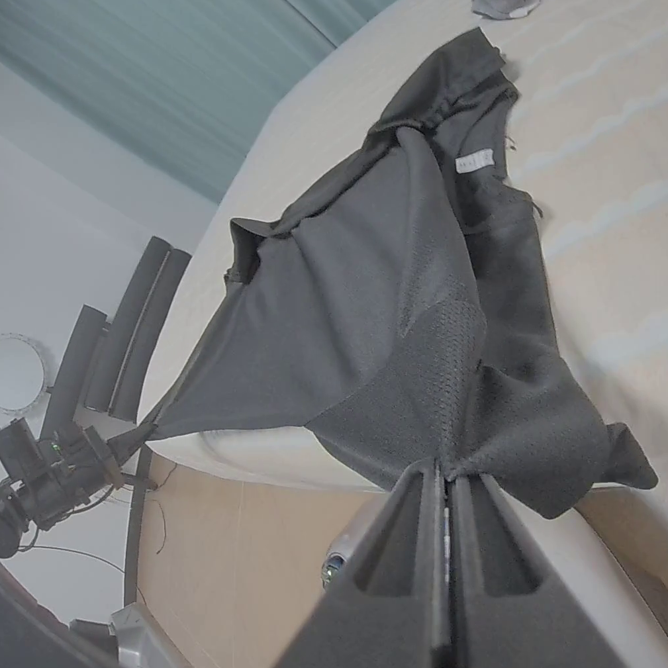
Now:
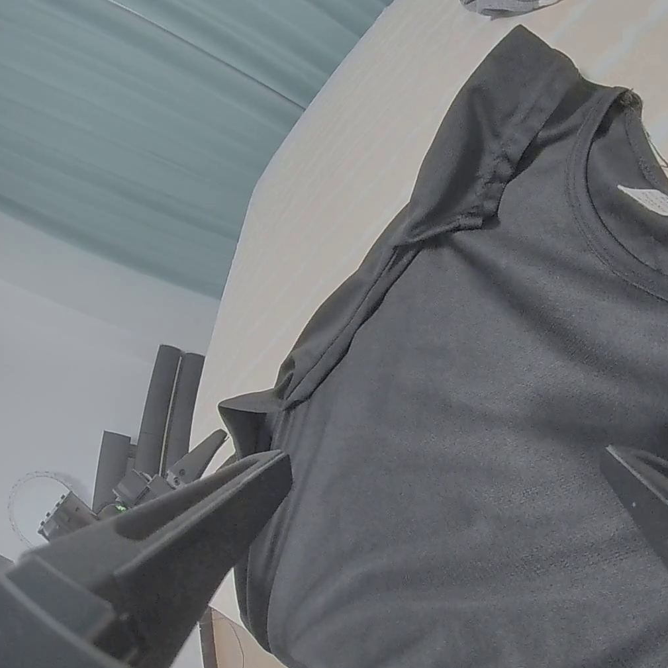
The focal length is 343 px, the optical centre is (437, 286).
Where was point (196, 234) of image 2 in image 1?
[209, 140]
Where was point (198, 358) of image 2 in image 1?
[185, 256]
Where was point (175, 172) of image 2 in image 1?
[204, 78]
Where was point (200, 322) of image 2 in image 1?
[195, 222]
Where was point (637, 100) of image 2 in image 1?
[516, 94]
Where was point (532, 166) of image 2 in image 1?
[453, 117]
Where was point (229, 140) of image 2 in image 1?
[261, 59]
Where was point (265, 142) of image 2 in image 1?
[294, 68]
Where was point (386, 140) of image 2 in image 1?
[384, 91]
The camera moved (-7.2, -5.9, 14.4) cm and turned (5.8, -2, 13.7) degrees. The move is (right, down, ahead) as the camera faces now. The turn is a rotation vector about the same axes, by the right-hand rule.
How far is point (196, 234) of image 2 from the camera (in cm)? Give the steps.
Match in image 1: (209, 140)
Lens distortion: too large to triangulate
Depth ~ 182.0 cm
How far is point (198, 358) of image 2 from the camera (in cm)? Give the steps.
Match in image 1: (185, 256)
Lens distortion: too large to triangulate
Depth ~ 201.5 cm
